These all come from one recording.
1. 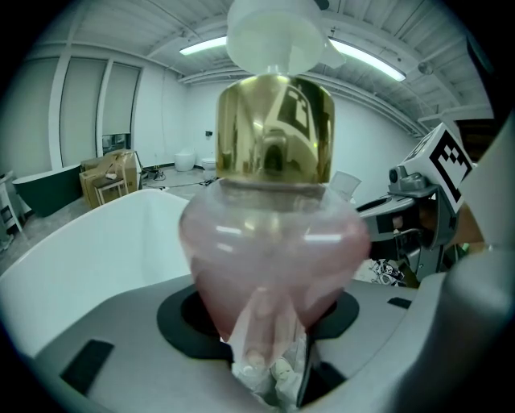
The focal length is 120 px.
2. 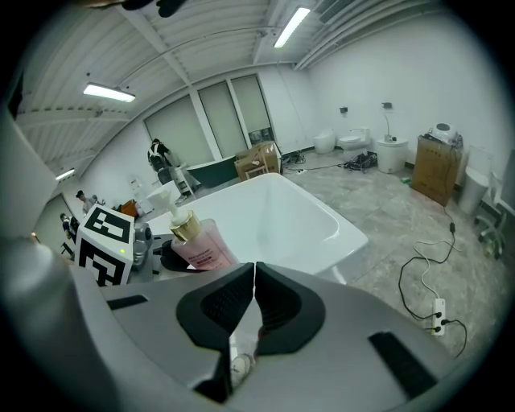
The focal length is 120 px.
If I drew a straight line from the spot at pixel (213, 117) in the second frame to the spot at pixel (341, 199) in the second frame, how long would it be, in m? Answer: 3.59m
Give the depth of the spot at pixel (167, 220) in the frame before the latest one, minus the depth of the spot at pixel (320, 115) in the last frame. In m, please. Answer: -2.51m
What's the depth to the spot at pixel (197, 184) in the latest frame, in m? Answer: 3.51m
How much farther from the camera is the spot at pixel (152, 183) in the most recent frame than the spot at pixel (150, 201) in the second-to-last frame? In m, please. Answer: 2.49m
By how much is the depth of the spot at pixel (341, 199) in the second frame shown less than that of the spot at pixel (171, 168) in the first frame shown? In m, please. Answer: 1.68m
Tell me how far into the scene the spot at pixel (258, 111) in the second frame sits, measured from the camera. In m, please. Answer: 2.99m
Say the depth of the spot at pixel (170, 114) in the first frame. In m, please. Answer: 2.47m
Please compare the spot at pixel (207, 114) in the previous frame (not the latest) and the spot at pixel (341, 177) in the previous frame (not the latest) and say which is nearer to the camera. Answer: the spot at pixel (341, 177) in the previous frame (not the latest)
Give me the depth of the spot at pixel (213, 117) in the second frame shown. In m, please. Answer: 2.88m
